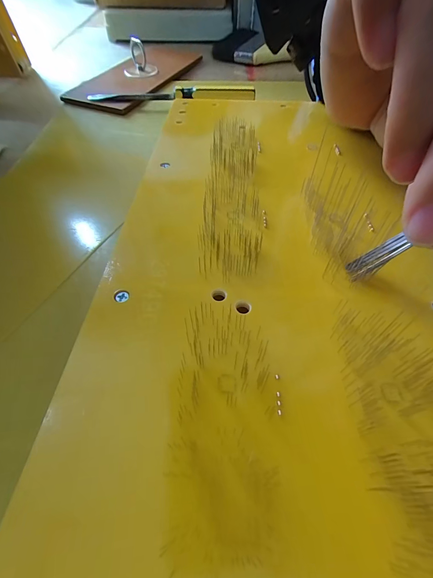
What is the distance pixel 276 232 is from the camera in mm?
124

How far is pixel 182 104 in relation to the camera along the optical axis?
213mm

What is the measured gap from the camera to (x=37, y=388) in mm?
130

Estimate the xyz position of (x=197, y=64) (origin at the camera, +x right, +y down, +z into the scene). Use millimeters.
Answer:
(-25, -303, 368)

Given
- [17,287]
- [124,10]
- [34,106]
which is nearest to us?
[17,287]

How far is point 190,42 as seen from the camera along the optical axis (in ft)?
1.38

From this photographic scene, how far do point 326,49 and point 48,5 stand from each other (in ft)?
2.61

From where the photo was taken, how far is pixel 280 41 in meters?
0.16

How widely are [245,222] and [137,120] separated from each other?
0.742ft

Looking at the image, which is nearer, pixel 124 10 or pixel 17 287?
pixel 17 287

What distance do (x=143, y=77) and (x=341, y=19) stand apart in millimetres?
318

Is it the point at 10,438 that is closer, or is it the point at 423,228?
the point at 423,228

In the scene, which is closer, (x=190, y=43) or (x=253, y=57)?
(x=253, y=57)

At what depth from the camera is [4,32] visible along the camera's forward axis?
323 mm

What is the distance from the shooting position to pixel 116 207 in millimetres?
239

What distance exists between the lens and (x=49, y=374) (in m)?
0.13

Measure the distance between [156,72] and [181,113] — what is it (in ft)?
0.63

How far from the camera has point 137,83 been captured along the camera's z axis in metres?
0.33

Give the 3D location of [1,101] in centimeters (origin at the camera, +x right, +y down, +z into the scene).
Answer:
(-24.0, -21.0, 30.6)

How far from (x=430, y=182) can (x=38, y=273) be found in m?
0.25

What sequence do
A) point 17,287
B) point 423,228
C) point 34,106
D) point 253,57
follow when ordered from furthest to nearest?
point 253,57
point 34,106
point 17,287
point 423,228

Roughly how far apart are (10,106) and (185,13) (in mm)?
286

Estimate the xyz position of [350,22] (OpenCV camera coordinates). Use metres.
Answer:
(0.045, -0.088, 0.091)
